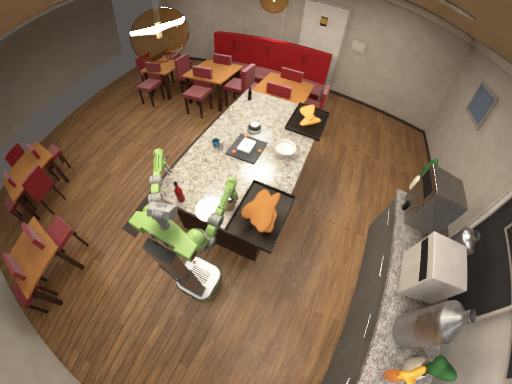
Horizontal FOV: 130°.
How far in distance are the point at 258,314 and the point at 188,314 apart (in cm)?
83.7

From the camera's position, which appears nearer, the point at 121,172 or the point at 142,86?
the point at 121,172

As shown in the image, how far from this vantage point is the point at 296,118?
298.3 cm

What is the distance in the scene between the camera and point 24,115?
426.5 cm

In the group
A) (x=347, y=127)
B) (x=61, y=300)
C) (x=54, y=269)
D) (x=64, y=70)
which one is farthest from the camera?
(x=64, y=70)

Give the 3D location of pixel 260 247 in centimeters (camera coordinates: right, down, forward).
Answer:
(3.8, 46.8, 186.9)

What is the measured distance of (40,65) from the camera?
4.048 meters

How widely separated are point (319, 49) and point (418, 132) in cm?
336.2

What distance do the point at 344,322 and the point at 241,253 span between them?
1.594 m

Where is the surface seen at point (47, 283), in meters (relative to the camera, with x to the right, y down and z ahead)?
(-3.208, 1.408, 2.216)

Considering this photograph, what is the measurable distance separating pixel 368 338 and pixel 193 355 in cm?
189.5

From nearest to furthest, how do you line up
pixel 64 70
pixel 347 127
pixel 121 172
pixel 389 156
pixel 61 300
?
pixel 61 300
pixel 121 172
pixel 389 156
pixel 347 127
pixel 64 70

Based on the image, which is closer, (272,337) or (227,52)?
(272,337)

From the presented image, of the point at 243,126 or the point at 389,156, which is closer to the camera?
the point at 243,126

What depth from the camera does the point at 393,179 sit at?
375.1 centimetres

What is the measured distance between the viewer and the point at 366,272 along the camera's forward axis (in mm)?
2498

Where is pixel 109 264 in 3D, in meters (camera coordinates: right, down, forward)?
(-2.034, 1.007, 2.574)

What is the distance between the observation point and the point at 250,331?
2.283 meters

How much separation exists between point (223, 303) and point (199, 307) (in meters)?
0.296

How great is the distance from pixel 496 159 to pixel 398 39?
3.314 m

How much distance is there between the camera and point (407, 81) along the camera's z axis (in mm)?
4101

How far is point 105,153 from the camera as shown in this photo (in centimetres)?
373.2

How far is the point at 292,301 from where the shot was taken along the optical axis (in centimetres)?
251.5
